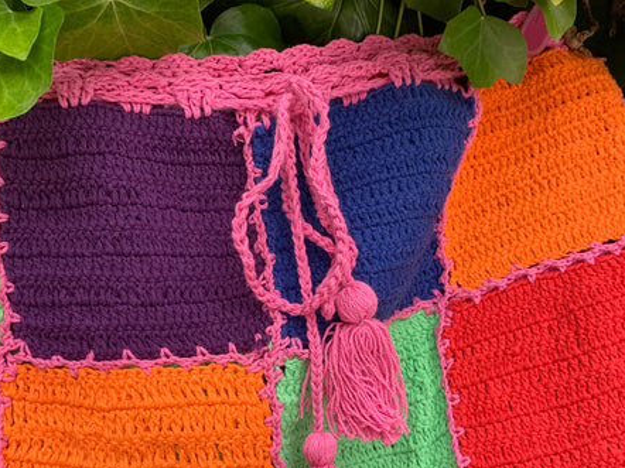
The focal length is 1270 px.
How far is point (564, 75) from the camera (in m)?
0.569
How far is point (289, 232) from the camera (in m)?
0.554
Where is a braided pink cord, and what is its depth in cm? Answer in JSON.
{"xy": [331, 218], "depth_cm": 53.9}
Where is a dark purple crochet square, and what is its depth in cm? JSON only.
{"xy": [125, 234], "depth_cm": 53.2}
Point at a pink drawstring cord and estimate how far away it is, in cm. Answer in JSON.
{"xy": [342, 348], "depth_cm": 54.1}
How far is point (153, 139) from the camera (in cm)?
53.6
